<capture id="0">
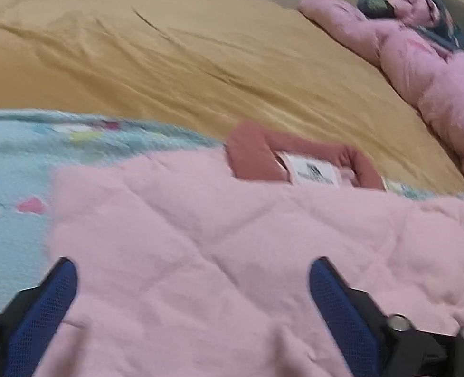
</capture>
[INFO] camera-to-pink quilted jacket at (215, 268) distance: 8 in.
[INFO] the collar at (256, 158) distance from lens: 12 in.
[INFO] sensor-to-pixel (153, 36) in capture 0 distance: 22 in.
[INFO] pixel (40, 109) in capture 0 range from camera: 12 in.
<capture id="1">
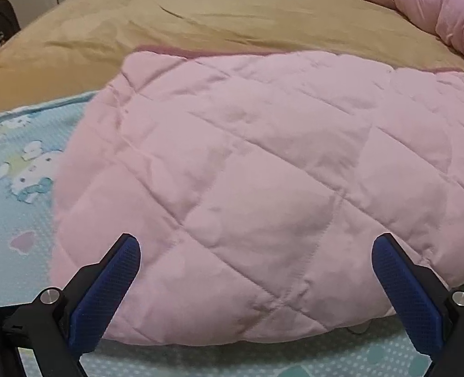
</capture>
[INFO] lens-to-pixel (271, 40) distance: 21 in.
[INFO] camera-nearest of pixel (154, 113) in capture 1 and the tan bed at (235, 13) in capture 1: Pixel (154, 113) in capture 1.
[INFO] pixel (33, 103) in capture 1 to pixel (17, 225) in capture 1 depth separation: 6 in.
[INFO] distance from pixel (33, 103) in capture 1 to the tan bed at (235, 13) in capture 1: 23 in.
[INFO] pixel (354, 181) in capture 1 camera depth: 7 in.
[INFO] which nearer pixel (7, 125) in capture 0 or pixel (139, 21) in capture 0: Pixel (7, 125) in capture 0.
